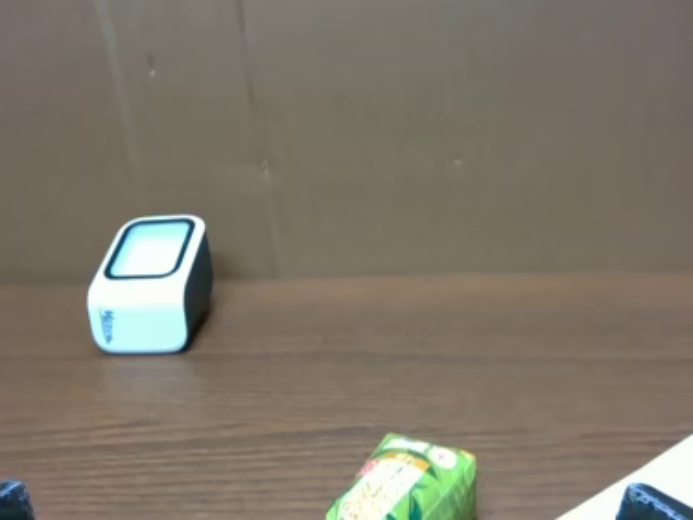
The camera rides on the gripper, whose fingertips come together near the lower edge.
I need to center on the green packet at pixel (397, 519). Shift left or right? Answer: right
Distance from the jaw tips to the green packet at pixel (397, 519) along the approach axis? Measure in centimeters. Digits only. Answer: 12.7
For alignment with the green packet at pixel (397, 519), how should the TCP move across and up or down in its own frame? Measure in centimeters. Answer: right 3.3, down 12.7
